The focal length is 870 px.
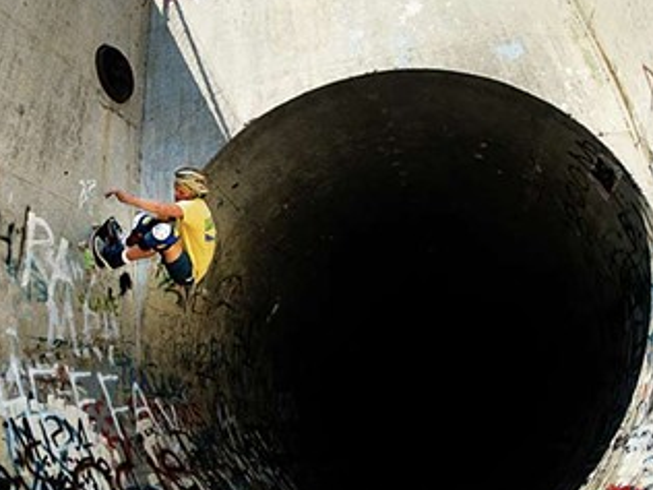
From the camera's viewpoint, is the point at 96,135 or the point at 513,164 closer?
the point at 96,135

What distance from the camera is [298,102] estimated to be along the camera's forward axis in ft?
26.6

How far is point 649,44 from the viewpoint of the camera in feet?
21.7

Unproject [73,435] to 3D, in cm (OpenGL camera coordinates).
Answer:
(-178, -133, -600)

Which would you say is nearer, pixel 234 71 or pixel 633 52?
pixel 633 52

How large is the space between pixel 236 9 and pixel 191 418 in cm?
400

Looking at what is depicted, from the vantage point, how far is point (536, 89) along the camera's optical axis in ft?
25.2

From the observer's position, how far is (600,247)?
8589 millimetres

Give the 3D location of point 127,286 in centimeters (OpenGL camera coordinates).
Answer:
(-170, -35, -728)

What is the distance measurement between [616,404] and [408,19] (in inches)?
159

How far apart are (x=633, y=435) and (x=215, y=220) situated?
4.08 m

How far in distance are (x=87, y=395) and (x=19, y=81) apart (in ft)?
7.94

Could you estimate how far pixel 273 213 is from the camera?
30.3 feet

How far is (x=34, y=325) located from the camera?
6035 millimetres

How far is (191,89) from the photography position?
821cm

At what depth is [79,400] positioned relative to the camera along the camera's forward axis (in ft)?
20.5

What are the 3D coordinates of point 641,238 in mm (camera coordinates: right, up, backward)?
(2619, 53, -7405)

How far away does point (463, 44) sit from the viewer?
7896mm

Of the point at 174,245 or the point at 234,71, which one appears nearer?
the point at 174,245

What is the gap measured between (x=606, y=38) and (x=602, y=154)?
0.97 metres

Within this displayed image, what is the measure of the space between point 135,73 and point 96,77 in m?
0.71
